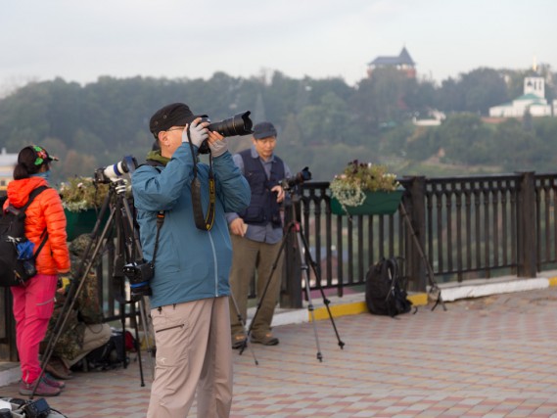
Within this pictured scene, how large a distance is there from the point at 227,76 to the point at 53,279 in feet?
237

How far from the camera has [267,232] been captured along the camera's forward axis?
316 inches

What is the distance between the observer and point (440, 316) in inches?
375

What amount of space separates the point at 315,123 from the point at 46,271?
6938 centimetres

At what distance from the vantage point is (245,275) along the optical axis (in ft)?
26.4

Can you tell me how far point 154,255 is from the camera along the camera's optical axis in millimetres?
4095

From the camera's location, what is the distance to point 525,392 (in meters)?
6.04

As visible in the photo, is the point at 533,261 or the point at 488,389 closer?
the point at 488,389

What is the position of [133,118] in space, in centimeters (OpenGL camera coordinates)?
(-964, 599, -6470)

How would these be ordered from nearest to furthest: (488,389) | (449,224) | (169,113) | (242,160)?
(169,113) → (488,389) → (242,160) → (449,224)

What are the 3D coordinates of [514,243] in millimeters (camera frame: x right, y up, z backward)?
(2786, -405, -11544)

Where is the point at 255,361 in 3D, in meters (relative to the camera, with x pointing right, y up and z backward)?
(-0.18, -1.16, -7.40)

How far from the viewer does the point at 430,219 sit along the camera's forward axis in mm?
10498

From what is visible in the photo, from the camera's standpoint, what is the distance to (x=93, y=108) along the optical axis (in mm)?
69776

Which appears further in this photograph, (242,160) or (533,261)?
(533,261)

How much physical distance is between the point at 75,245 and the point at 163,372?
3390 millimetres

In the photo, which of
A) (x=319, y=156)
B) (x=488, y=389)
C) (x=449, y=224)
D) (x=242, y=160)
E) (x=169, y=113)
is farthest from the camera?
(x=319, y=156)

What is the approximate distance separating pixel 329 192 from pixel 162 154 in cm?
539

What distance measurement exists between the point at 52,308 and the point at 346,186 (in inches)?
148

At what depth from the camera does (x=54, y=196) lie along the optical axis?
20.7ft

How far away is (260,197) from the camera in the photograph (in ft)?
25.9

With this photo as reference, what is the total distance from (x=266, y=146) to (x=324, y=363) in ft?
6.01
